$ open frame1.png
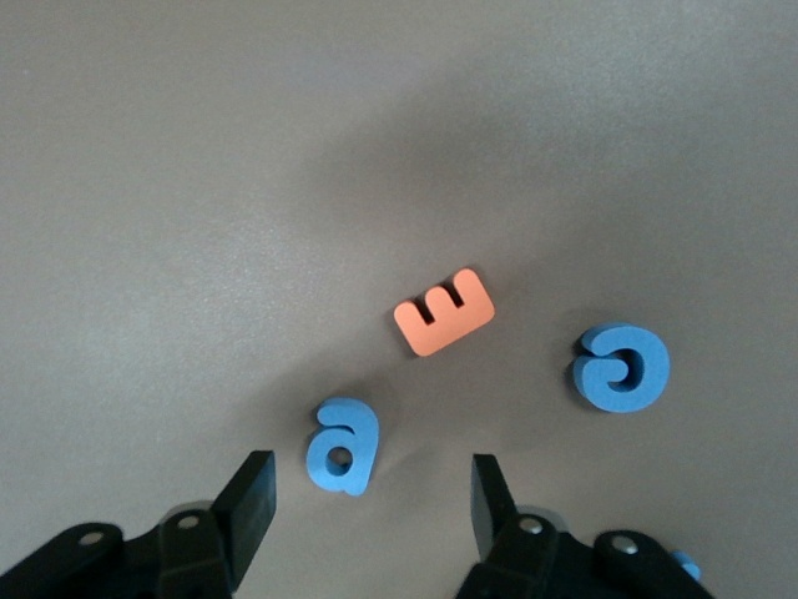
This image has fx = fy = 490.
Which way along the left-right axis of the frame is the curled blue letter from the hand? right
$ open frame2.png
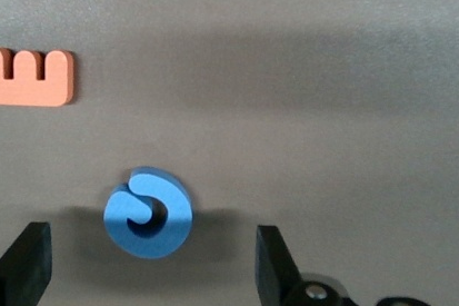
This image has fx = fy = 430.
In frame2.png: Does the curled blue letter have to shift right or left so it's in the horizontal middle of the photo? right
